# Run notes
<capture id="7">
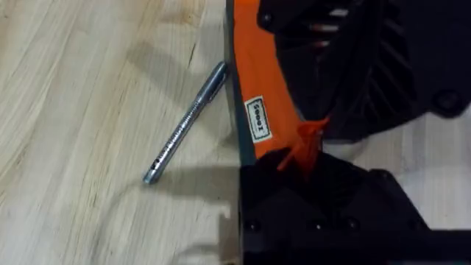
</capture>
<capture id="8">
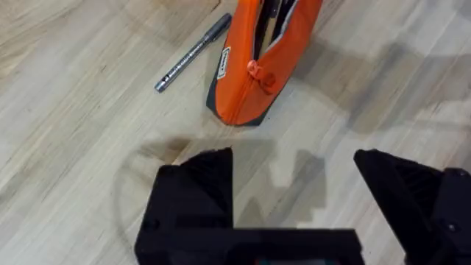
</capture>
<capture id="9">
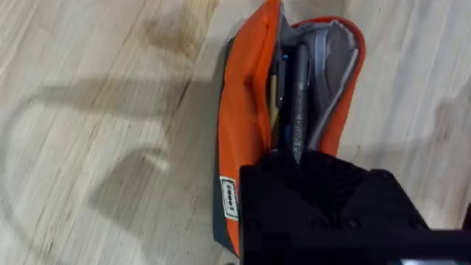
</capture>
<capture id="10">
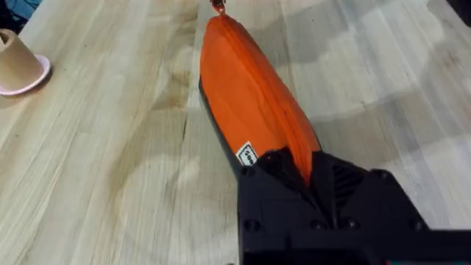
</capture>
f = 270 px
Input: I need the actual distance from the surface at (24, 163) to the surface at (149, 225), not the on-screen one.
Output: around 18.1 centimetres
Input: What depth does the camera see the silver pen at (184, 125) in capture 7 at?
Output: around 26.3 centimetres
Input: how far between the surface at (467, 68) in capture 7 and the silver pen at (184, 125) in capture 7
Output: around 21.4 centimetres
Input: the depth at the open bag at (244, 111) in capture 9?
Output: around 20.2 centimetres
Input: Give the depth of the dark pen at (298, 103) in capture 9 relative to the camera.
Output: around 22.2 centimetres
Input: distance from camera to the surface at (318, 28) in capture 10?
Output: around 39.5 centimetres
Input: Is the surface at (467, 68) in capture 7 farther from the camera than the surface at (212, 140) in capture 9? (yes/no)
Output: no
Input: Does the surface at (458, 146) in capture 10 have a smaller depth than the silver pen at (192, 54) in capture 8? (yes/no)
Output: yes
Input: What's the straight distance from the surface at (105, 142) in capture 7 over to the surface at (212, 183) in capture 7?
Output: around 11.4 centimetres
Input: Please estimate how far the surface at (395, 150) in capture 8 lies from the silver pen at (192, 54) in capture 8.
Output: around 30.8 centimetres
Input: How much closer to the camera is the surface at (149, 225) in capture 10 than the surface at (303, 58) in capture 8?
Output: 11.8 centimetres
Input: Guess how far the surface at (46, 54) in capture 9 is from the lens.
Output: around 22.6 centimetres
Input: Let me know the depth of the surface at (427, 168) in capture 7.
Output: around 26.1 centimetres
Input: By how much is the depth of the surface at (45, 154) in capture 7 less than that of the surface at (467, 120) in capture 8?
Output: 12.7 centimetres
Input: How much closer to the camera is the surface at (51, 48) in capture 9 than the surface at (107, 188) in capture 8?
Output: 10.2 centimetres
